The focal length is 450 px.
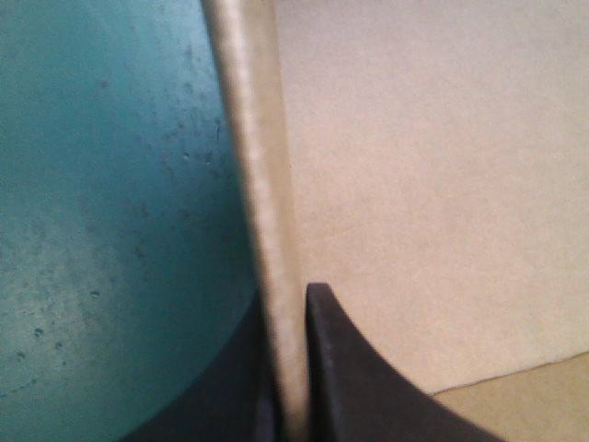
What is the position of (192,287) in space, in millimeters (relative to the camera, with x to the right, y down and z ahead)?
(-46, 42, 213)

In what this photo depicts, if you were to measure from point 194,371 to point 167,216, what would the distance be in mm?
75

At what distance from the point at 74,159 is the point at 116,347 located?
8.8 cm

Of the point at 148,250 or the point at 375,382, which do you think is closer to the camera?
the point at 375,382

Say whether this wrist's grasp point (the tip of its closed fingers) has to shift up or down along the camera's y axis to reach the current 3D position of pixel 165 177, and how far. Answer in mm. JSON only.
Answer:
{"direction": "up", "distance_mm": 41}

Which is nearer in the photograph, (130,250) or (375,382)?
(375,382)

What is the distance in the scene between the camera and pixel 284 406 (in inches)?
3.47

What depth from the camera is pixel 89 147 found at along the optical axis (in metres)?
0.203

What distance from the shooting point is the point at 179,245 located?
0.211 meters

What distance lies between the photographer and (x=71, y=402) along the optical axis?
0.212 metres

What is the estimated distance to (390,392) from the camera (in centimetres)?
7.0

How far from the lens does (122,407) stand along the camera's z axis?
21.4 cm

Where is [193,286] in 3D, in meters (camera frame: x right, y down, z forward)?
(-0.045, 0.041, 0.213)

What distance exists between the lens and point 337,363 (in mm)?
79

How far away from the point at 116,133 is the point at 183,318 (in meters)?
0.090

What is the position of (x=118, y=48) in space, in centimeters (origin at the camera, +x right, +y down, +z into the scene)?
(-7.6, -6.6, 20.2)

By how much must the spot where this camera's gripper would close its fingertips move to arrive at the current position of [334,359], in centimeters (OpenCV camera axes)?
(0.6, -0.3, -4.0)

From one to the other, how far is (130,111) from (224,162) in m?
0.047

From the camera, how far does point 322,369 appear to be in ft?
0.258

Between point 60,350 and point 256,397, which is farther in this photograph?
point 60,350

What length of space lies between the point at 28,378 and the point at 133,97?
0.447 feet

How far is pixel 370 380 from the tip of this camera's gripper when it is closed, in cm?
4.8

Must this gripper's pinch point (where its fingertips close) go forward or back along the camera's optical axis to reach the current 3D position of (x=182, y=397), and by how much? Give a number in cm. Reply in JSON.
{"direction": "back", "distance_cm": 4.9}

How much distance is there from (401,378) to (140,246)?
0.526 ft

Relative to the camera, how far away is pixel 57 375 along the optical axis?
210mm
